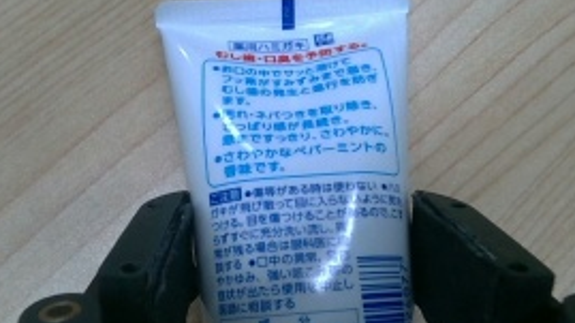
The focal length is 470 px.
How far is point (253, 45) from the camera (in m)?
0.094
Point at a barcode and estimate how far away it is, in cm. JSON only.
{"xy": [383, 270], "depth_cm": 8.3}
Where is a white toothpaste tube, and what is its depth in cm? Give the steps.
Location: (287, 65)
Edge pixels: (198, 231), (407, 223)
Span in the image = sqrt((407 - 198)^2 + (231 - 223)^2) = 209 px
True span: about 3.7 cm
Depth = focal length * true span / span in the image = 470 * 3.7 / 209 = 8.3 cm
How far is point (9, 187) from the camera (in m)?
0.118
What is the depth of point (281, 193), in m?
0.092
